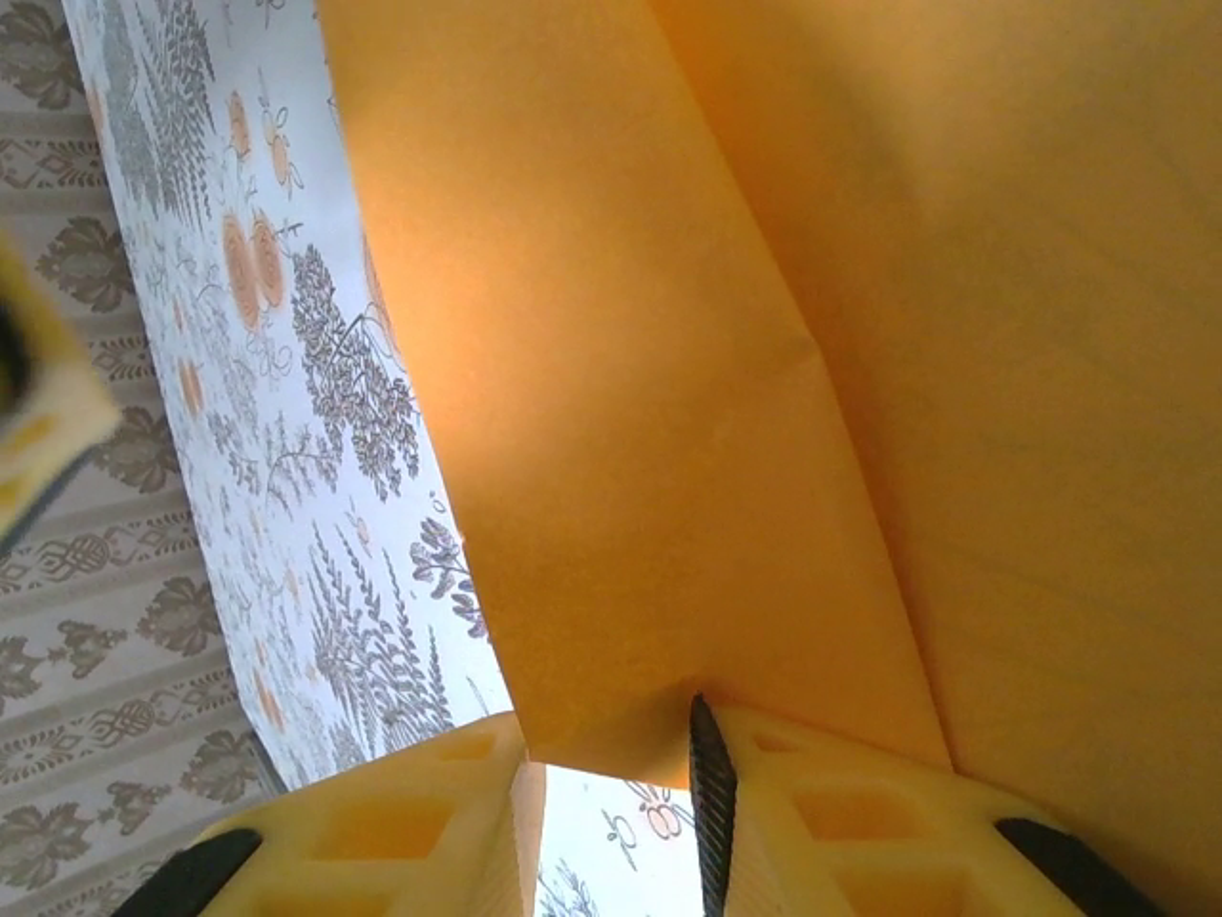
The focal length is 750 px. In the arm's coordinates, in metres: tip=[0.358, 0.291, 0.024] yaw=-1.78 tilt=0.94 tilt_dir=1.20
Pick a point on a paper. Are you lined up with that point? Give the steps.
Paper: pixel (764, 344)
Where the gripper would land if lowered vertically: (626, 742)
Offset right in the image ≈ 0.012 m
Offset up in the image ≈ 0.050 m
Image right, in the arm's axes = (cos(yaw), sin(yaw)) = (cos(-1.78), sin(-1.78)) = (-0.208, -0.978)
Image up, in the arm's axes = (-sin(yaw), cos(yaw)) = (0.978, -0.208)
Move = offset right × image right + offset up × image up = 0.012 × (-0.208, -0.978) + 0.050 × (0.978, -0.208) = (0.046, -0.022) m
Target = tip + move = (0.358, 0.291) + (0.046, -0.022) = (0.404, 0.269) m
Distance to move = √(0.046² + (-0.022)²) = 0.051 m
Lined up (within 0.02 m)? 0.051 ≥ 0.02, so no
